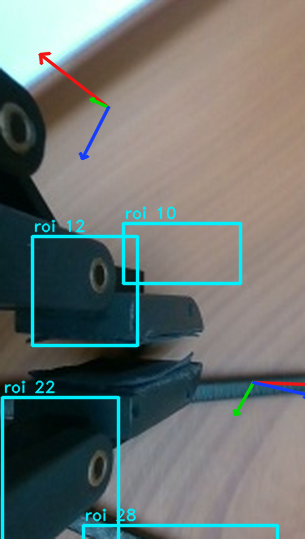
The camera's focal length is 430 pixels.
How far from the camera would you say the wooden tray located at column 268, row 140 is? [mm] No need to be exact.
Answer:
123
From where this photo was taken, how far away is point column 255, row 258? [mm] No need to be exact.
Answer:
120
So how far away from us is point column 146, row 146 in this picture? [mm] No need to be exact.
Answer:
117
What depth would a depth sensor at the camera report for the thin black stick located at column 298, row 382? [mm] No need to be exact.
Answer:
118
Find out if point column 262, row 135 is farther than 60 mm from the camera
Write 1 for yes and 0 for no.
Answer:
1
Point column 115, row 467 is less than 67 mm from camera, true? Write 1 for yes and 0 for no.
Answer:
0
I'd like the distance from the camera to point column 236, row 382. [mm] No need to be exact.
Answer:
115
